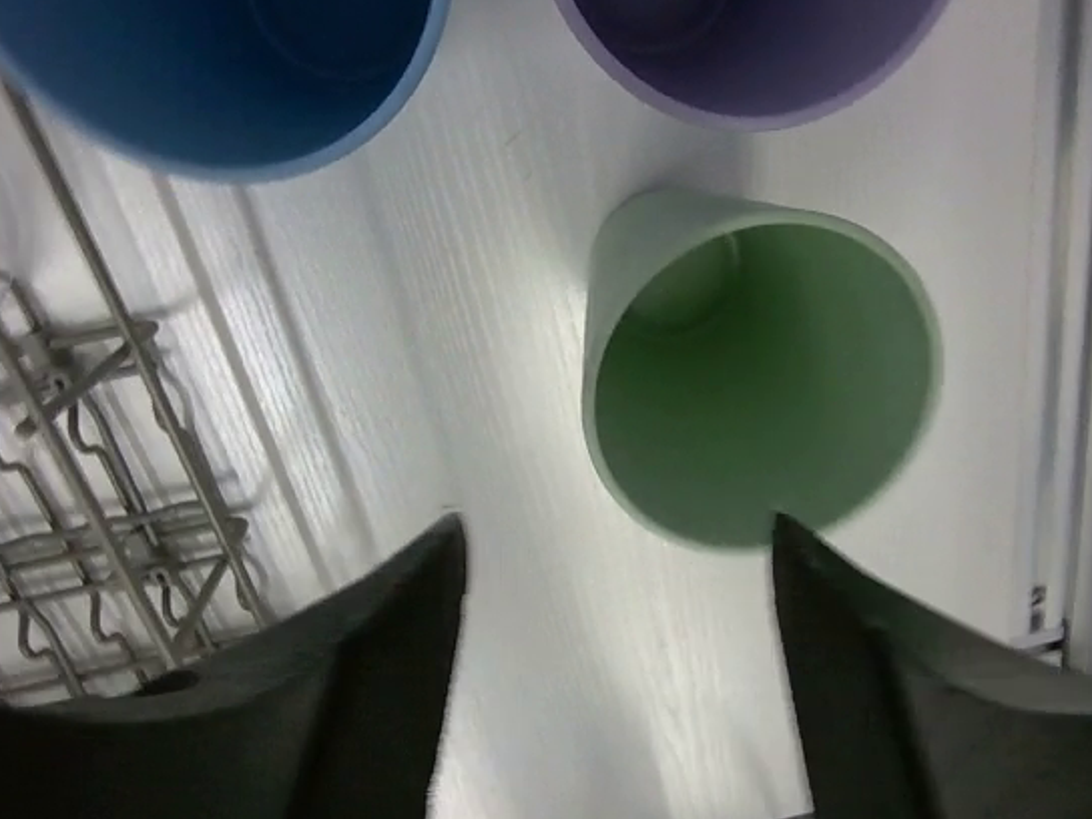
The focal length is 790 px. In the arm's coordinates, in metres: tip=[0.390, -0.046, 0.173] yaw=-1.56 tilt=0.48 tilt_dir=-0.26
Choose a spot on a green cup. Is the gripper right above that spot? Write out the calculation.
Green cup: at (763, 342)
Going straight down, the gripper lands at: (595, 452)
Error right in the picture ≈ 0.068 m
Error up in the picture ≈ -0.005 m, after correcting for the viewing angle (in raw pixels, the point is above the landing spot)
Picture right, in the arm's axes = (cos(yaw), sin(yaw)) = (cos(-1.56), sin(-1.56)) = (0.011, -1.000)
Picture up, in the arm's axes = (-sin(yaw), cos(yaw)) = (1.000, 0.011)
Move = error right * picture right + error up * picture up = 0.068 * (0.011, -1.000) + (-0.005) * (1.000, 0.011) = (-0.004, -0.068) m
New position = tip + move = (0.390, -0.046) + (-0.004, -0.068) = (0.386, -0.114) m
Distance to move = sqrt((-0.004)^2 + (-0.068)^2) = 0.068 m
Lined up (within 0.02 m)? 0.068 >= 0.02, so no
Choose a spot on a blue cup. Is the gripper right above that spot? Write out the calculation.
Blue cup: at (219, 57)
Going straight down, the gripper lands at: (595, 452)
Error right in the picture ≈ -0.090 m
Error up in the picture ≈ 0.085 m
Picture right, in the arm's axes = (cos(yaw), sin(yaw)) = (cos(-1.56), sin(-1.56)) = (0.011, -1.000)
Picture up, in the arm's axes = (-sin(yaw), cos(yaw)) = (1.000, 0.011)
Move = error right * picture right + error up * picture up = -0.090 * (0.011, -1.000) + 0.085 * (1.000, 0.011) = (0.084, 0.091) m
New position = tip + move = (0.390, -0.046) + (0.084, 0.091) = (0.474, 0.045) m
Distance to move = sqrt(0.084^2 + 0.091^2) = 0.124 m
Lined up (within 0.02 m)? 0.124 >= 0.02, so no
